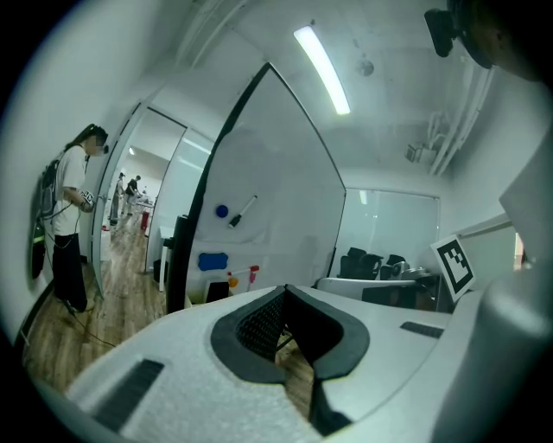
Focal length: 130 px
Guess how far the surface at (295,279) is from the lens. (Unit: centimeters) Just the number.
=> 66.6
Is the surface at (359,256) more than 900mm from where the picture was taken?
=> Yes.
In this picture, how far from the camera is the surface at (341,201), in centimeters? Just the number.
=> 114.9
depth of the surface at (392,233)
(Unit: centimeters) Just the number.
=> 188.0
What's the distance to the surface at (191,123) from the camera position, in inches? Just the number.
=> 61.2
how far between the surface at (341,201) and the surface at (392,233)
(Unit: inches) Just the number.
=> 64.6
